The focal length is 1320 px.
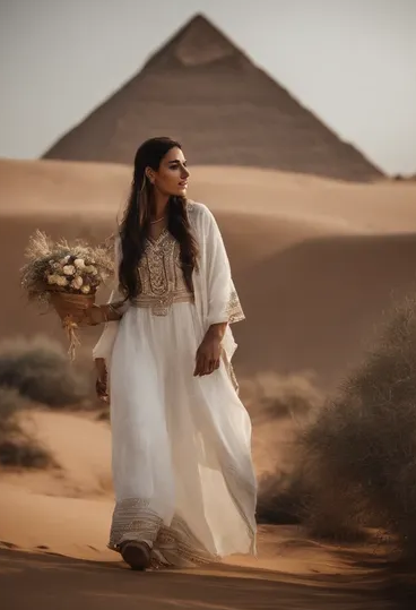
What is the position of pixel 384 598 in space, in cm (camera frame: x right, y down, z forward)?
(80, 132, 597)

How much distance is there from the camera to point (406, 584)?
5.99m

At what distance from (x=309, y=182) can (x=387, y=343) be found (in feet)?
142

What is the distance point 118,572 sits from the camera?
19.8ft

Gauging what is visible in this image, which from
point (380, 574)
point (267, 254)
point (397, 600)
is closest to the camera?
point (397, 600)

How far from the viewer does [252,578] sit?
6248mm

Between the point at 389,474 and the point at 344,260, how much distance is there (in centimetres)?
1765

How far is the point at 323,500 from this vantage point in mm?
8332

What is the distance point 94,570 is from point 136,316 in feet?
4.29

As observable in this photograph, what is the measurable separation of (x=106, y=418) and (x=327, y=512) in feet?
19.3

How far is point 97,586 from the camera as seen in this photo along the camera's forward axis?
18.4ft

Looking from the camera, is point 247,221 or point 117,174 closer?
point 247,221

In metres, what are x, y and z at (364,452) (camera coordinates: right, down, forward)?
(0.77, 0.72, 6.48)

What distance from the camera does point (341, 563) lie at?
7763 millimetres

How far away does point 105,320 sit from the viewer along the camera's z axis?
667 cm

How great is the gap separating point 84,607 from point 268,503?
16.2 ft

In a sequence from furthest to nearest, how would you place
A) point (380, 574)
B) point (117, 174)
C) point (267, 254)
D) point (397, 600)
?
point (117, 174) > point (267, 254) > point (380, 574) > point (397, 600)

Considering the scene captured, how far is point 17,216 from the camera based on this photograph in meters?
28.5

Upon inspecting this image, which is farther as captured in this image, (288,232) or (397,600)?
(288,232)

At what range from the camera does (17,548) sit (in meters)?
6.80

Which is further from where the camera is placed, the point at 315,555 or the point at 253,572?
the point at 315,555

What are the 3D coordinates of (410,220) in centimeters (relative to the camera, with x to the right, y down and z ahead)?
(652, -273, 4239)

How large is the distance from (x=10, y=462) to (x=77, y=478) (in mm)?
584
